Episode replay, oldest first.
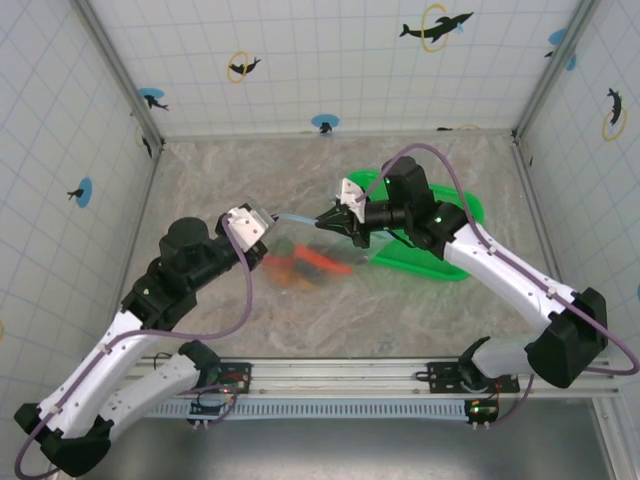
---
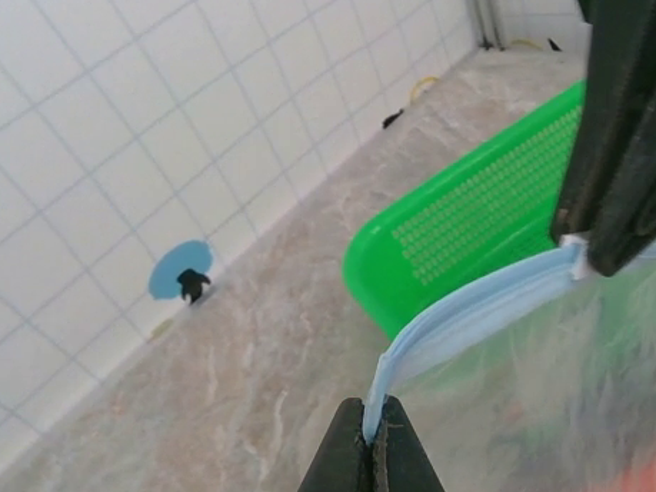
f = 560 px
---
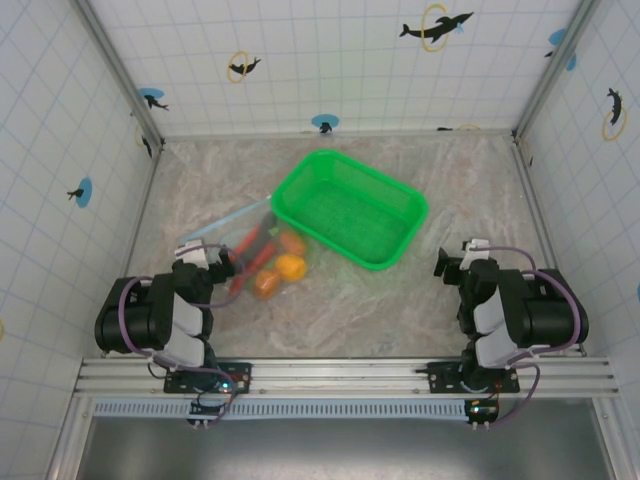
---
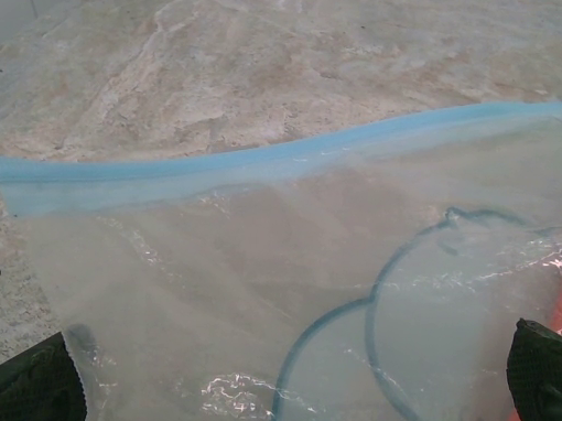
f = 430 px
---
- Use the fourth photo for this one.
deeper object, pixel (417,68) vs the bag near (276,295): Pixel (417,68)
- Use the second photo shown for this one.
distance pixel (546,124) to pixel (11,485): 652 millimetres
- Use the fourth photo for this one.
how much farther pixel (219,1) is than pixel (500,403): 207 millimetres
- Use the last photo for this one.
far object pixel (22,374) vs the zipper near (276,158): The zipper near (276,158)
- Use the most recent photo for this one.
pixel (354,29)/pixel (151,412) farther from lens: Pixel (354,29)
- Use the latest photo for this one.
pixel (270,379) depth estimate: 140 millimetres
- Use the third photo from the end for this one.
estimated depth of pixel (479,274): 543 millimetres
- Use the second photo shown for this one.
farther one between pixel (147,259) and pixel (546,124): Pixel (147,259)
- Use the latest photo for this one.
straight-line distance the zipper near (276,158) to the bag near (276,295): 79 millimetres
